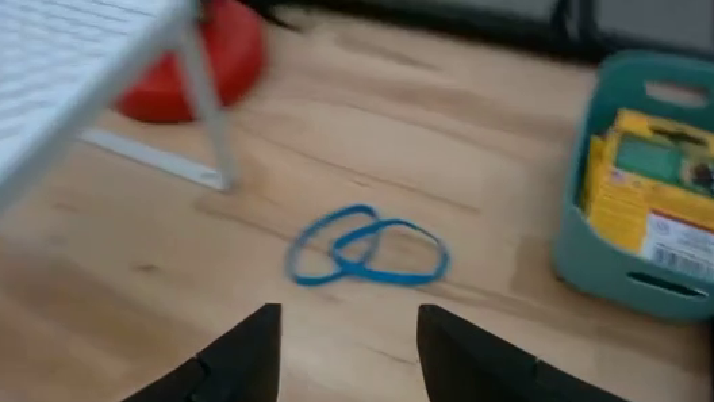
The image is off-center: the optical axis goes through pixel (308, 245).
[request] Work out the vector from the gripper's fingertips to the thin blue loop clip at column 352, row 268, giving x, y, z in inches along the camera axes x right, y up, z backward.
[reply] (0.7, 0.1, -6.7)
